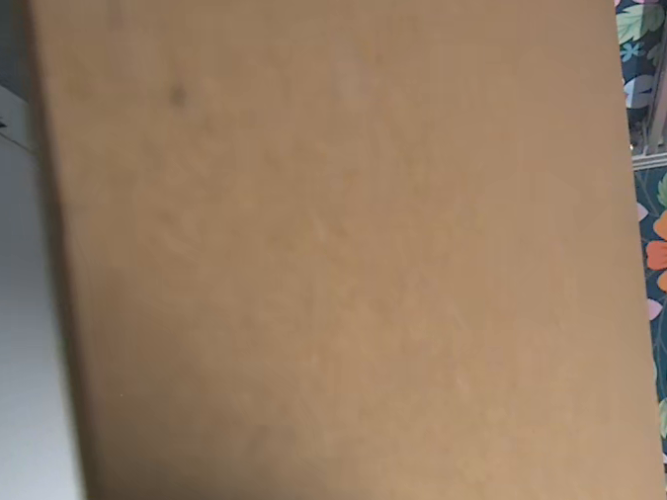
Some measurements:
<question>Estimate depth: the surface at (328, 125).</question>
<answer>I'd say 7.3cm.</answer>
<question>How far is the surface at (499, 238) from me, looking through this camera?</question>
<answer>Roughly 11.7cm from the viewpoint.</answer>
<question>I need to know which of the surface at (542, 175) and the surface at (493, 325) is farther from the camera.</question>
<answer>The surface at (542, 175) is deeper.</answer>
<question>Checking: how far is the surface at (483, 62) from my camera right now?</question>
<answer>12.2cm from the camera.</answer>
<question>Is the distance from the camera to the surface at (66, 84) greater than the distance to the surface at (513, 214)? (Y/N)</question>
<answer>N</answer>
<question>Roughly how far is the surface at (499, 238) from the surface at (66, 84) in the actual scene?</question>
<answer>Roughly 8.1cm.</answer>
